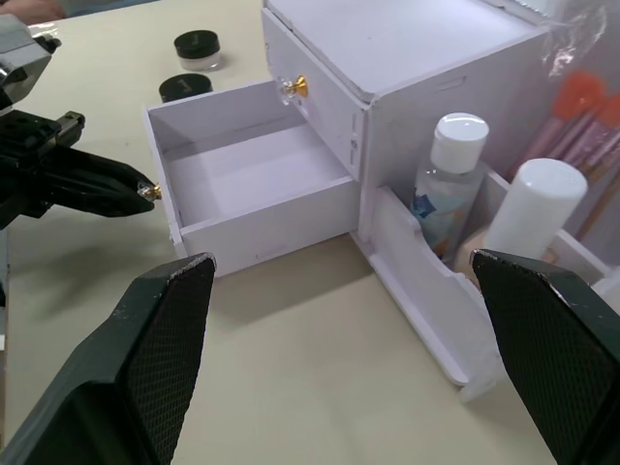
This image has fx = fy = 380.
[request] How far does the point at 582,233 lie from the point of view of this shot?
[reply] 0.242 m
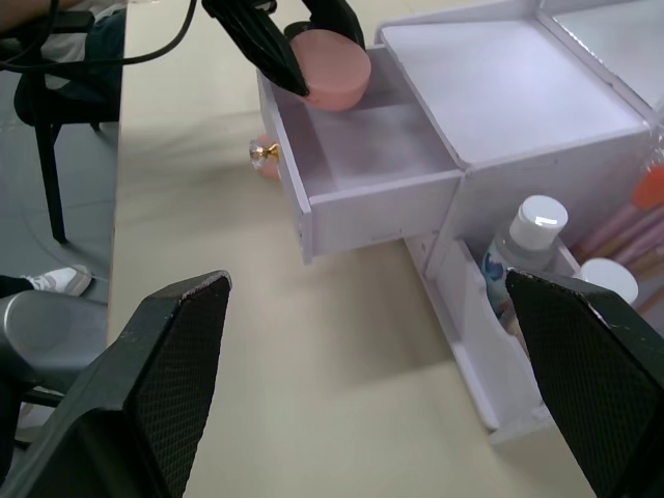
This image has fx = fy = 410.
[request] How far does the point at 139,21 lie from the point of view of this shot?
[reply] 0.535 m
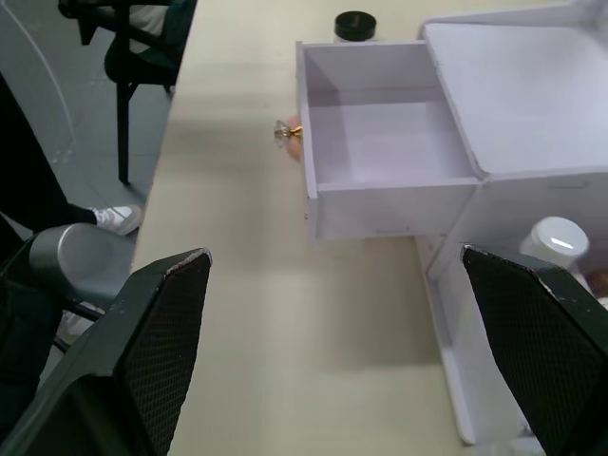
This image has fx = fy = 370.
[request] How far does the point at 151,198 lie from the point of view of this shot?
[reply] 0.339 m
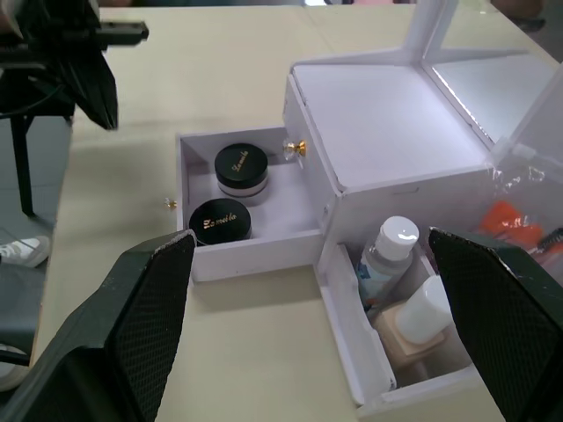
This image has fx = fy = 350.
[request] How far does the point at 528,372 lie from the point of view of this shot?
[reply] 0.064 m
